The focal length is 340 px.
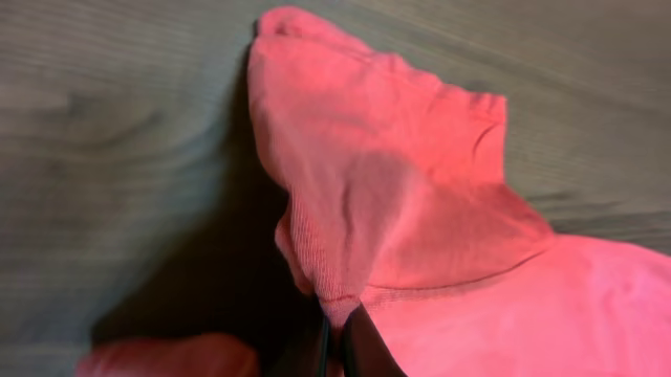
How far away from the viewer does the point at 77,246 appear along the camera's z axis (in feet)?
0.55

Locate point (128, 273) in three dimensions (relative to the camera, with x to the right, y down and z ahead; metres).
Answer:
(-0.108, 0.044, 0.175)

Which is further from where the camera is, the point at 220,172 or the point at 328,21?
the point at 328,21

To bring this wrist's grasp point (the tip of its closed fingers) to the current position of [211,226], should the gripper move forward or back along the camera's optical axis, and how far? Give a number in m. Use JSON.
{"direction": "forward", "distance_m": 0.096}

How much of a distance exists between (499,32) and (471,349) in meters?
0.25

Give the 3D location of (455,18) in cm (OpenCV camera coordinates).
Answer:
(9.0, -13.0, 25.6)

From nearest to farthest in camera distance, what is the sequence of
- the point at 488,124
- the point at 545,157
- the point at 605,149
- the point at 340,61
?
the point at 340,61
the point at 488,124
the point at 545,157
the point at 605,149

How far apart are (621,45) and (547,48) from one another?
0.11 m

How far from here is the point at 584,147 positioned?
1.046ft

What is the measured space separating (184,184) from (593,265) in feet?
1.14

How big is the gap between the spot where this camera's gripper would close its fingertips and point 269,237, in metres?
0.12

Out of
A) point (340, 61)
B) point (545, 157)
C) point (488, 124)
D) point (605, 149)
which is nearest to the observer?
point (340, 61)

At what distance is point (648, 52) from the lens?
356 mm

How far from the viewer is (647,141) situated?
1.178 ft

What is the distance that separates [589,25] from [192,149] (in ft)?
1.21

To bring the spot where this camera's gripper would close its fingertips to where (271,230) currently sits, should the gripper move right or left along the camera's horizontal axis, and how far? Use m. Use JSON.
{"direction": "left", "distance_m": 0.038}

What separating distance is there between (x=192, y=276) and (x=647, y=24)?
49.1cm

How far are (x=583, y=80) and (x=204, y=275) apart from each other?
36.4cm

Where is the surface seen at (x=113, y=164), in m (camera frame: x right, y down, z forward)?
(-0.114, -0.013, 0.172)

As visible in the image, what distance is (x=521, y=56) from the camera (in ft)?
0.93

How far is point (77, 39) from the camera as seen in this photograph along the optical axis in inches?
6.52

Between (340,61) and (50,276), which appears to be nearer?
(50,276)

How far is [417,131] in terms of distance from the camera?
0.23 m

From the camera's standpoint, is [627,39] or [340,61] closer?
[340,61]

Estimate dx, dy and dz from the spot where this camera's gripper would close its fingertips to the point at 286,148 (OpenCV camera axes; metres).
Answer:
(-0.027, -0.057, 0.096)

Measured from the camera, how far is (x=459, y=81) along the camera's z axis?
259 millimetres

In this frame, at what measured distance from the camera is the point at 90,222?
16.9cm
